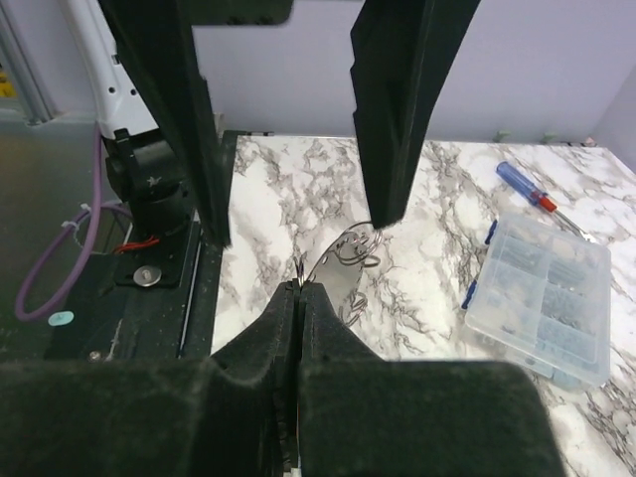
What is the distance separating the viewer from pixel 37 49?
598 mm

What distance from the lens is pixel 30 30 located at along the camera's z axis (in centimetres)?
58.0

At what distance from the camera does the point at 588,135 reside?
2.631ft

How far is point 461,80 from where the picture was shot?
0.69 meters

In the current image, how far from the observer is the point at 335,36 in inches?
24.57

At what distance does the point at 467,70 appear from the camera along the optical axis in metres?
0.68

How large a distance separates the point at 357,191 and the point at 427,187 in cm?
11.4

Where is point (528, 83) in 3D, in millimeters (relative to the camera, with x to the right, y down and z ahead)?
(381, -289, 709)

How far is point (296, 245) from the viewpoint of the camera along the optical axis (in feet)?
1.64

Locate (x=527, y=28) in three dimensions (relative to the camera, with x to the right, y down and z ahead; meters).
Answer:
(0.342, -0.354, 0.639)

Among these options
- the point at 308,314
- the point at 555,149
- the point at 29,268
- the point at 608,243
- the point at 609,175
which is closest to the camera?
the point at 308,314

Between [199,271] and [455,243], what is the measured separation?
0.33 metres

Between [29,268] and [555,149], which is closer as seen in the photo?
[29,268]

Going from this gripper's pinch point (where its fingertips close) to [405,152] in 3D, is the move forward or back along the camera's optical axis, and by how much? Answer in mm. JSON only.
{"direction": "back", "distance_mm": 33}

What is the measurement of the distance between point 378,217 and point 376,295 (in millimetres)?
330

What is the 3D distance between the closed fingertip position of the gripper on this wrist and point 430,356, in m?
0.30

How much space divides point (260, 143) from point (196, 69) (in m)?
0.59

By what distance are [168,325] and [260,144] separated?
0.36 metres

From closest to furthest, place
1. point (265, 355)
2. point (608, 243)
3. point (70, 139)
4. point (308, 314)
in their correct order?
1. point (265, 355)
2. point (308, 314)
3. point (608, 243)
4. point (70, 139)

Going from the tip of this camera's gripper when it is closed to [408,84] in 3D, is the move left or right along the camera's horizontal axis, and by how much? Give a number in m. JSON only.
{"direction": "right", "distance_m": 0.030}

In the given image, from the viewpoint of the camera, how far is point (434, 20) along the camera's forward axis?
97mm

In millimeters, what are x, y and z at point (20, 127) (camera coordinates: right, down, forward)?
(-495, -187, 633)

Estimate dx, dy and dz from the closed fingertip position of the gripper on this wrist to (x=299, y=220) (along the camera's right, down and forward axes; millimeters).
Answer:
(-23, -48, 384)

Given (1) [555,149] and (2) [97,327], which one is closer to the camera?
(2) [97,327]

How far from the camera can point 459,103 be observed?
72.6cm

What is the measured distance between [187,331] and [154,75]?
0.36 m

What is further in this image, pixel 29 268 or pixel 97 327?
pixel 29 268
